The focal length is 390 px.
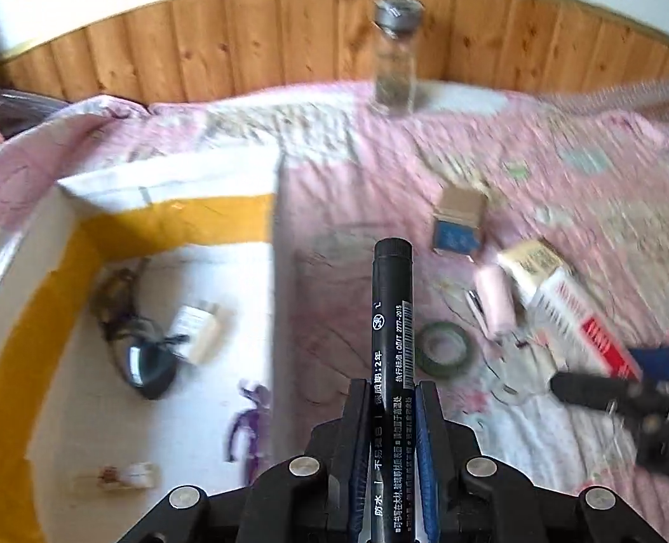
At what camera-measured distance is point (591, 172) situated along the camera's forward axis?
18.50 inches

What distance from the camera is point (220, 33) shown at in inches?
21.49

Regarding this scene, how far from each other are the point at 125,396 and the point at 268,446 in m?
0.211

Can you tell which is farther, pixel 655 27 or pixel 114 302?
pixel 655 27

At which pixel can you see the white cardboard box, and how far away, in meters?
(278,214), 0.257 meters

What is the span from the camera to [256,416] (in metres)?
0.261

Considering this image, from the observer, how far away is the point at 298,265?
37.0 cm

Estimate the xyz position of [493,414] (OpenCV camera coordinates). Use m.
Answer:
(0.118, 0.108, 0.262)

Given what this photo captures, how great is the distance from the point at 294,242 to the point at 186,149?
10.88 inches

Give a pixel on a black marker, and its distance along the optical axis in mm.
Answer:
(388, 318), 123 mm

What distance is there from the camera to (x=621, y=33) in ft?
1.534

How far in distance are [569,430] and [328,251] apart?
0.887ft

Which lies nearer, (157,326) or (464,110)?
(157,326)

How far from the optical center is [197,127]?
57.4 cm

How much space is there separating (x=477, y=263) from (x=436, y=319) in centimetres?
8.0

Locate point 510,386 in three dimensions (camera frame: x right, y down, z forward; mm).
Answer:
(137, 91, 275)

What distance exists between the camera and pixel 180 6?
1.637 feet

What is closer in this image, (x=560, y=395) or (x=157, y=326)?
(x=560, y=395)

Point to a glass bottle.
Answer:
(394,62)

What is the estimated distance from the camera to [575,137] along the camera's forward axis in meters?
0.538
